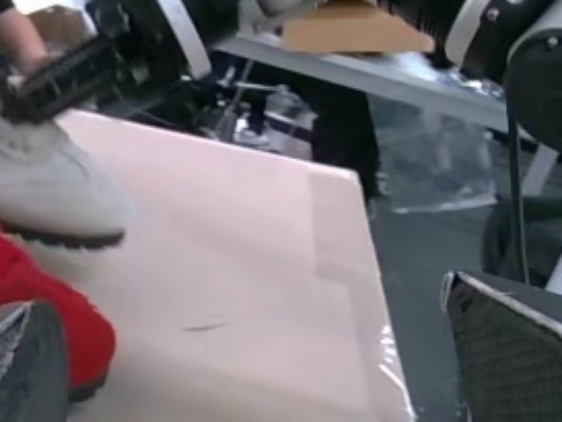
Pixel [188, 38] appears at a camera distance of 40 centimeters.
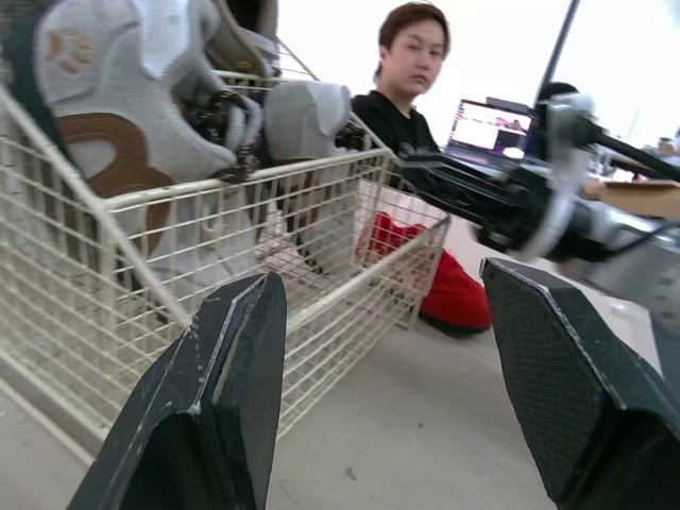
Pixel [103, 264] appears at a camera distance of 16 centimeters.
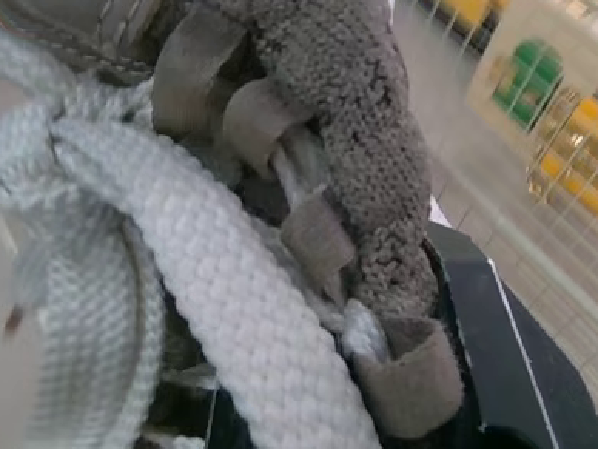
Pixel [523, 73] appears at a camera distance of 44 centimeters.
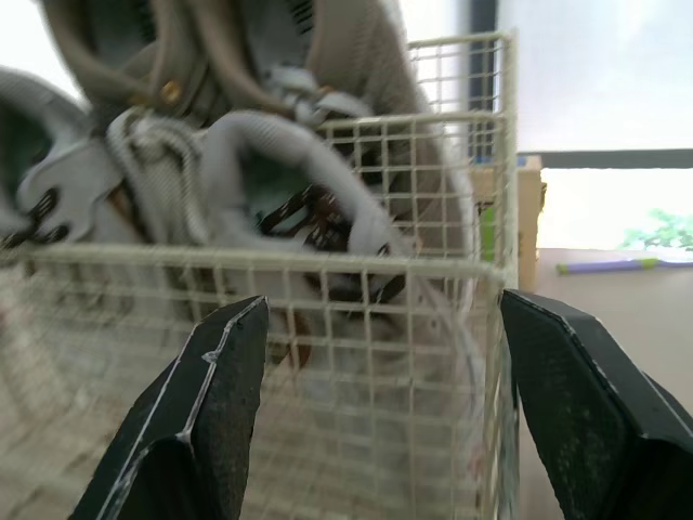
Pixel [184, 181] appears at a camera distance of 20 centimeters.
